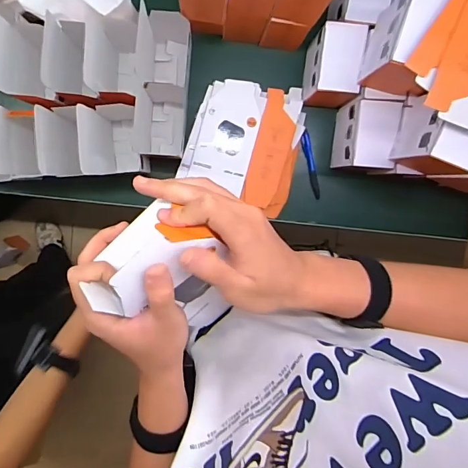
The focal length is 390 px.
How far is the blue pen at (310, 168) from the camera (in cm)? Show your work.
Opposite edges: (304, 128), (318, 199)
Physical size across the line of sight ≈ 12.7 cm
Apparent size = √((318 − 304)² + (199 − 128)²) = 72 px
Depth = focal length × physical size / apparent size = 390 × 12.7 / 72 = 68.8 cm
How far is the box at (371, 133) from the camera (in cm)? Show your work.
Opposite edges: (333, 133), (397, 133)
Physical size across the line of sight ≈ 10.3 cm
Apparent size = 397 − 333 = 64 px
Depth = focal length × physical size / apparent size = 390 × 10.3 / 64 = 62.8 cm
